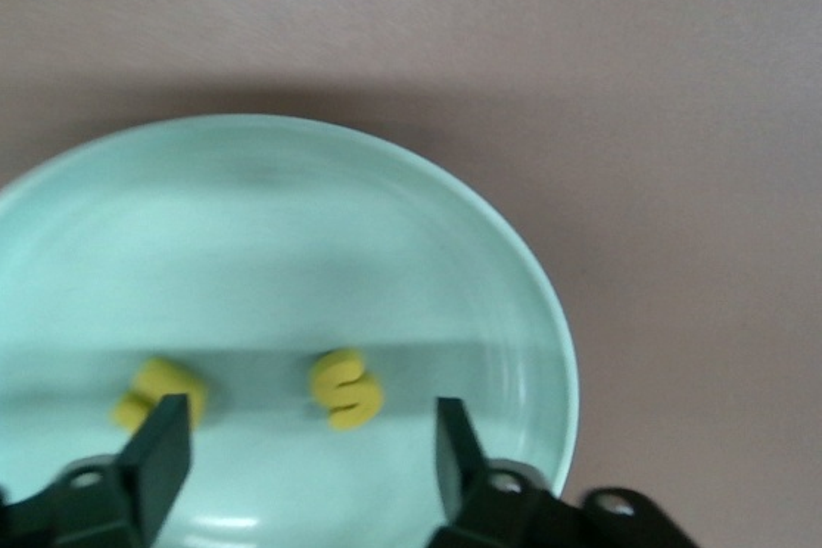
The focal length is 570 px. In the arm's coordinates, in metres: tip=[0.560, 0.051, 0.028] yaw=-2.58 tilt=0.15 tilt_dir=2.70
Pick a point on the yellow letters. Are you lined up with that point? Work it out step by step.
Yellow letters: at (346, 386)
Where the gripper would land: (315, 385)
Gap right in the image ≈ 0.009 m
Gap up in the image ≈ 0.000 m
Image right, in the arm's axes = (cos(yaw), sin(yaw)) = (cos(-2.58), sin(-2.58)) = (-0.846, -0.533)
Image up, in the arm's axes = (-sin(yaw), cos(yaw)) = (0.533, -0.846)
Move = gap right * image right + gap up * image up = 0.009 * (-0.846, -0.533) + 0.000 * (0.533, -0.846) = (-0.008, -0.005) m
Goal = tip + move = (0.560, 0.051) + (-0.008, -0.005) = (0.552, 0.046) m
Distance to move = sqrt((-0.008)^2 + (-0.005)^2) = 0.009 m
Lined up (within 0.02 m)? 0.009 < 0.02, so yes
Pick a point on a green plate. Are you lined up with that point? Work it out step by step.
Green plate: at (40, 243)
Where the gripper would land: (315, 385)
Gap right in the image ≈ -0.078 m
Gap up in the image ≈ 0.051 m
Image right, in the arm's axes = (cos(yaw), sin(yaw)) = (cos(-2.58), sin(-2.58)) = (-0.846, -0.533)
Image up, in the arm's axes = (-sin(yaw), cos(yaw)) = (0.533, -0.846)
Move = gap right * image right + gap up * image up = -0.078 * (-0.846, -0.533) + 0.051 * (0.533, -0.846) = (0.093, -0.002) m
Goal = tip + move = (0.560, 0.051) + (0.093, -0.002) = (0.653, 0.049) m
Distance to move = sqrt(0.093^2 + (-0.002)^2) = 0.093 m
Lined up (within 0.02 m)? 0.093 >= 0.02, so no
